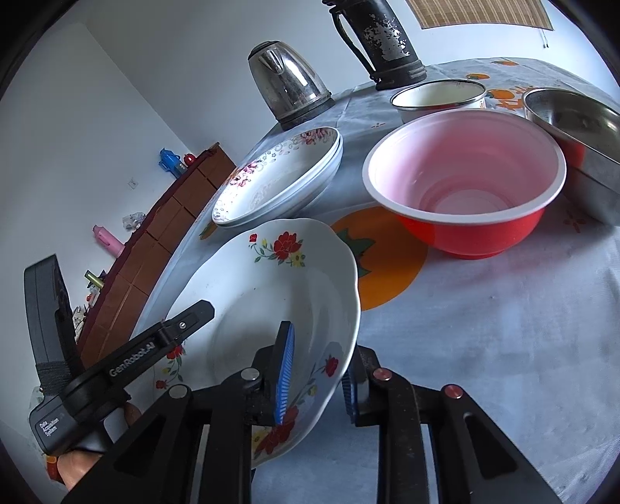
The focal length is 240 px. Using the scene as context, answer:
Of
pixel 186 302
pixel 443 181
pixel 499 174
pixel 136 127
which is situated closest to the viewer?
pixel 499 174

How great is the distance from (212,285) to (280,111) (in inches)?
20.11

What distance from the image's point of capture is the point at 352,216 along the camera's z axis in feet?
0.62

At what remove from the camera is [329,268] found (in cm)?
13.9

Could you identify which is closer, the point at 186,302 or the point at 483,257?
the point at 483,257

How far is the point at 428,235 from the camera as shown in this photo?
0.321 ft

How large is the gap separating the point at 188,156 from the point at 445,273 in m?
2.61

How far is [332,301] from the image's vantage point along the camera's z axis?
127 millimetres

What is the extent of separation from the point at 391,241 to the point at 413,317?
5.7cm

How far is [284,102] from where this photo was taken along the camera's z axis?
0.48 metres

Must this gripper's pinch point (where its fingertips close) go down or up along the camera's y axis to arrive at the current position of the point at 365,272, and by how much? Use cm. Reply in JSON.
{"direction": "up", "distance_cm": 3.3}

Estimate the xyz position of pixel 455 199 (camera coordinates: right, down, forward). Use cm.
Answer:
(10.0, -4.7, 14.0)

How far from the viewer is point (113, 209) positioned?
157.9 cm

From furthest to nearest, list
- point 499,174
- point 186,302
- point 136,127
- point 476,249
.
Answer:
point 136,127 > point 186,302 > point 499,174 > point 476,249

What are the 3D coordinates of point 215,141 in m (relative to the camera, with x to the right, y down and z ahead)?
(-1.023, -1.319, 2.111)

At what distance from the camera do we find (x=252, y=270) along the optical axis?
0.19 meters

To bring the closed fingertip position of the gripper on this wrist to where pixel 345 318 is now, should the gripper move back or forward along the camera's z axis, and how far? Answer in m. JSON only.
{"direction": "back", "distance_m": 0.024}

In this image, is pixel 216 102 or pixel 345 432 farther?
pixel 216 102

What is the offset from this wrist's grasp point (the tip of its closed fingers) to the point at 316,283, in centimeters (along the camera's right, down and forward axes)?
(0.1, -2.6, 1.8)

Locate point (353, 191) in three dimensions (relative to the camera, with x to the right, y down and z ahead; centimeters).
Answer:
(3.8, -7.0, 20.9)

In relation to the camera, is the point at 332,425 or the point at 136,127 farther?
the point at 136,127

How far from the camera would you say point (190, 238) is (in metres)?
0.38

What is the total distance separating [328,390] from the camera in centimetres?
8.3

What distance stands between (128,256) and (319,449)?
1889mm

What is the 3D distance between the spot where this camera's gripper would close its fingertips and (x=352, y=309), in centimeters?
3.6

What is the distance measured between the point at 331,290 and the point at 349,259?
0.02 m

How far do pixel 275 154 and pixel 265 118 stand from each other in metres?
1.91
